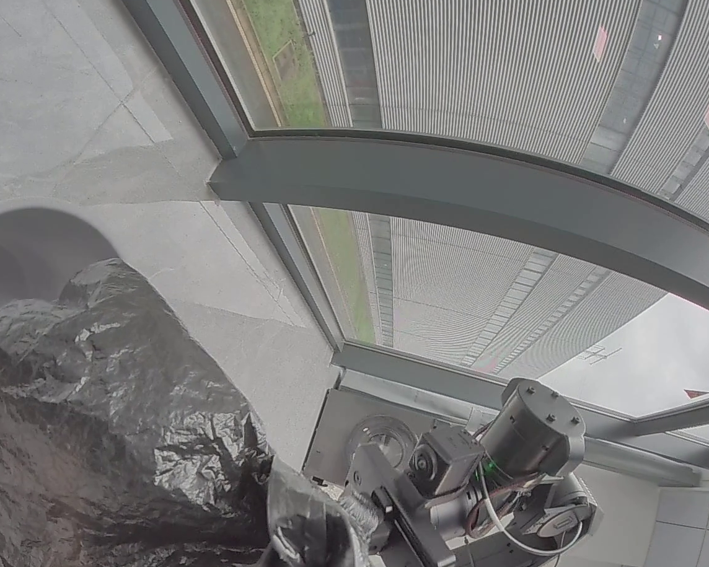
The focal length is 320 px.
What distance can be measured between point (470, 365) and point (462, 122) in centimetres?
141.6

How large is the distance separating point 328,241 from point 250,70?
0.64 metres

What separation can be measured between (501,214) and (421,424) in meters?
1.73

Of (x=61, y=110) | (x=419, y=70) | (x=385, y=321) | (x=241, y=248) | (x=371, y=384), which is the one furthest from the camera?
(x=371, y=384)

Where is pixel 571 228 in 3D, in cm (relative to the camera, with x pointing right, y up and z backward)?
(37.8, 11.0, -52.1)

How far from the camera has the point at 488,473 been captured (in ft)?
0.67

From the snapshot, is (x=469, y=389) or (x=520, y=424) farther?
(x=469, y=389)

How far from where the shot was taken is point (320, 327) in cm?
165.3

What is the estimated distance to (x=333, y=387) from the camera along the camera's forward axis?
219.6cm

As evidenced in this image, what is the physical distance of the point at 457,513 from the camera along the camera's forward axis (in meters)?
0.18

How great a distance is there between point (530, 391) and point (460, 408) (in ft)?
6.76

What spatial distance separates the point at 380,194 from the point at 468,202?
0.15m

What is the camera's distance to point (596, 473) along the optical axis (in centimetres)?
171.3

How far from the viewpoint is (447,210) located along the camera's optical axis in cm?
56.9

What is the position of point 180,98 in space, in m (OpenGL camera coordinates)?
(-0.326, 0.386, -0.558)

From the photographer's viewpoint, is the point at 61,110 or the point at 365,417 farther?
the point at 365,417

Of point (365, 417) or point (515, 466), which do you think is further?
point (365, 417)

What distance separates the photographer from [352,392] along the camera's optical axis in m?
2.08

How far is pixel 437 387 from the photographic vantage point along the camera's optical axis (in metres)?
1.85

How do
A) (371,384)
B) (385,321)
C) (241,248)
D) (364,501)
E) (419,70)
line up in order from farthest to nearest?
(371,384)
(385,321)
(241,248)
(419,70)
(364,501)

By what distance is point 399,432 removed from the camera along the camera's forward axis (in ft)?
6.24

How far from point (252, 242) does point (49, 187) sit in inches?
22.98

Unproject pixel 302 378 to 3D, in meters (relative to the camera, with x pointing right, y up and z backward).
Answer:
(-0.259, -0.471, -1.541)
